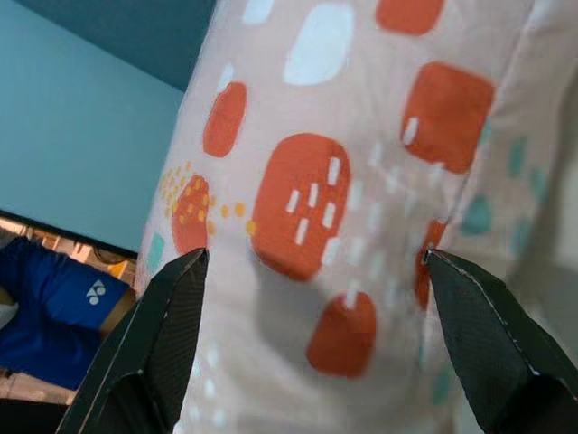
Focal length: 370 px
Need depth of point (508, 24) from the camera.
105 millimeters
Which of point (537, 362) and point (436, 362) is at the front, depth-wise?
point (537, 362)
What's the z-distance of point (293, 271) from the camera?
120 millimeters
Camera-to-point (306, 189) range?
120 millimeters
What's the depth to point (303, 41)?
133 millimeters
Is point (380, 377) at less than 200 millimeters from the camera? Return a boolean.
true
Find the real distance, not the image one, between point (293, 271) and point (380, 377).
43 millimeters
